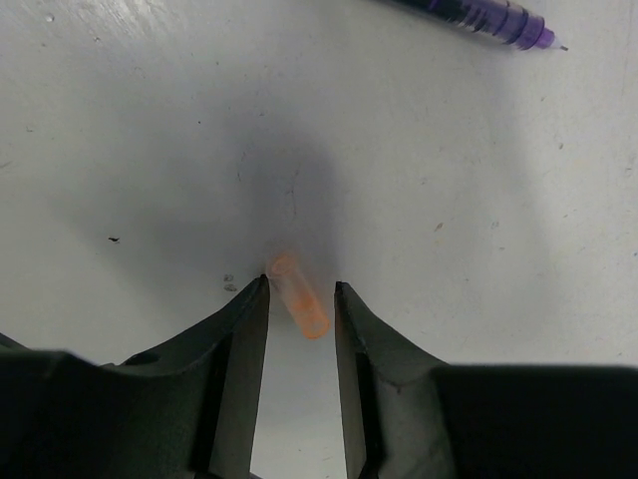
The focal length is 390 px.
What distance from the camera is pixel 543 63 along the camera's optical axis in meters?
0.12

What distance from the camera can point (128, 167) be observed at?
0.12m

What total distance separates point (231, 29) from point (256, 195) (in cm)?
5.0

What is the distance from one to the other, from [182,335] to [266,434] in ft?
0.52

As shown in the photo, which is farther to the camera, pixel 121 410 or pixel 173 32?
pixel 173 32

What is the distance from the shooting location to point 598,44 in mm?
119

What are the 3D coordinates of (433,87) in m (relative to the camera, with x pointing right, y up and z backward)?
(0.035, 0.047, -0.119)

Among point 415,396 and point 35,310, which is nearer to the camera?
point 415,396

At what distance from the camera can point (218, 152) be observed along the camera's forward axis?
0.12 meters

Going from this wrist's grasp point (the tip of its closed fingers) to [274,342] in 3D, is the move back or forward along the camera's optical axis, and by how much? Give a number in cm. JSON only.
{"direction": "forward", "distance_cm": 2.7}

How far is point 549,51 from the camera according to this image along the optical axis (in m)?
0.12

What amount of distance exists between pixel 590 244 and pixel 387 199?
10.3 cm

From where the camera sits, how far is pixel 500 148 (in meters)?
0.14

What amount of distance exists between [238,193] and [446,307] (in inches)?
4.33

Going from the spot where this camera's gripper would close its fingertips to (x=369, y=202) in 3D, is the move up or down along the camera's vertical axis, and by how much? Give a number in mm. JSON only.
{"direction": "up", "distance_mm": 32}

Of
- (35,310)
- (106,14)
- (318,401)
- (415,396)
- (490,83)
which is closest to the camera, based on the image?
(415,396)

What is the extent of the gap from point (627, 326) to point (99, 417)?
0.27 meters

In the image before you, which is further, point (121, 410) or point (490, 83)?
point (490, 83)

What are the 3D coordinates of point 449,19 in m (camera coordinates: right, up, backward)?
(0.035, 0.059, -0.103)

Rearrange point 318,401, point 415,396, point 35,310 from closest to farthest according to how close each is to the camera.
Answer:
point 415,396 → point 35,310 → point 318,401

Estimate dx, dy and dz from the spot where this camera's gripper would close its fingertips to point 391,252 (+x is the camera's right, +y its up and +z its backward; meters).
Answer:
(0.035, 0.013, -0.006)

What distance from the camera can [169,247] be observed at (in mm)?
138

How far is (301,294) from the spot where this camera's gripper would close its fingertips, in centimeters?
1.1

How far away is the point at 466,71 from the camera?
0.12 meters

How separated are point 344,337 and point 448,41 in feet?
0.30

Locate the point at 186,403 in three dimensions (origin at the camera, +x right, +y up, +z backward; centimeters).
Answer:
(-2.0, -2.5, -5.9)

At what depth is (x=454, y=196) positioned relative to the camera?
0.473 feet
